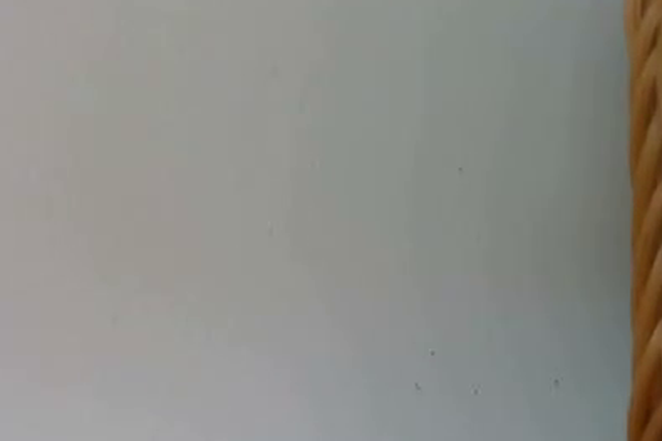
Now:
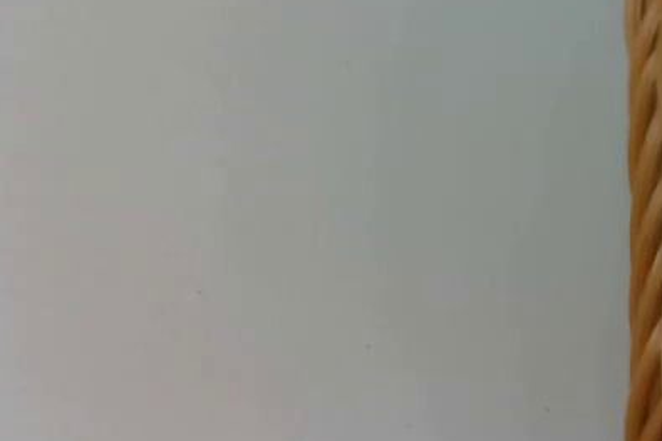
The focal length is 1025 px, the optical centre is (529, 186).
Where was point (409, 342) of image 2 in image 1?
[309, 71]
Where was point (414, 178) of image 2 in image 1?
out of view
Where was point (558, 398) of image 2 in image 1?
[464, 153]
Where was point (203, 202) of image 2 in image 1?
out of view
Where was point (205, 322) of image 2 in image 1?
[72, 11]
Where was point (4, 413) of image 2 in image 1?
out of view
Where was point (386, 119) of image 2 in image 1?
out of view
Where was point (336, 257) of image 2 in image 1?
out of view
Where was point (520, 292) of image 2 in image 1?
[433, 33]
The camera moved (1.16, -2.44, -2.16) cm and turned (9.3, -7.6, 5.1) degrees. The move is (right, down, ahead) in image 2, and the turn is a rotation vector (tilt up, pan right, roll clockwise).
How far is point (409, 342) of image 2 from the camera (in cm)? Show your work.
Match in image 1: (309, 71)
Lens distortion: small
Corrected for the turn = (309, 71) rotated by (-9.3, 7.6, -5.1) degrees = (447, 252)
Parallax in y = 252 - 342 = -90 px
Pixels from centre = 252 - 186 = 66 px
Depth = (focal length * move down - pixels from centre * move ahead) / parallax = (1025 * (-2.44) - 66 * (-2.16)) / (-90) = (-2501 - (-142.56)) / (-90) = -2358.44 / (-90) = 26.2 cm
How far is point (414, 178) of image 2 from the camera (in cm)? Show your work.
Match in image 1: out of view, so can't triangulate
Estimated depth ~ 26.6 cm
